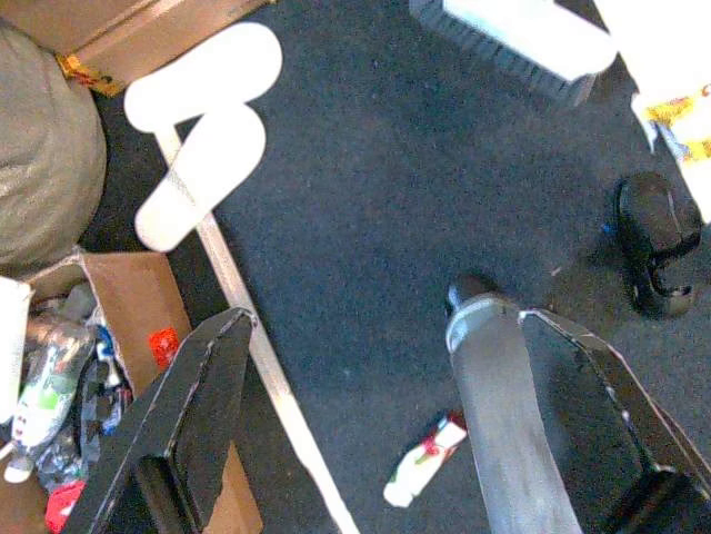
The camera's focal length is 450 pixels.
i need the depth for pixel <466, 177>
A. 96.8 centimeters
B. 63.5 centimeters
B. 63.5 centimeters
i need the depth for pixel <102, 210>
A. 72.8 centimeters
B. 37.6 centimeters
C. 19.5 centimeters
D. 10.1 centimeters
A. 72.8 centimeters
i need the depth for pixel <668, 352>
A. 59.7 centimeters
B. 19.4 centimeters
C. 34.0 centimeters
A. 59.7 centimeters
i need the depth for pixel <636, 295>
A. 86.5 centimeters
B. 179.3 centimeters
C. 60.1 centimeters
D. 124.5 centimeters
C. 60.1 centimeters
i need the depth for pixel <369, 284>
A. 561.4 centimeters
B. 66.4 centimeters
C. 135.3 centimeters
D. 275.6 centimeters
B. 66.4 centimeters
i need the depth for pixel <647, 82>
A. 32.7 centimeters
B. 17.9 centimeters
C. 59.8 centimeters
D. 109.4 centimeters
C. 59.8 centimeters
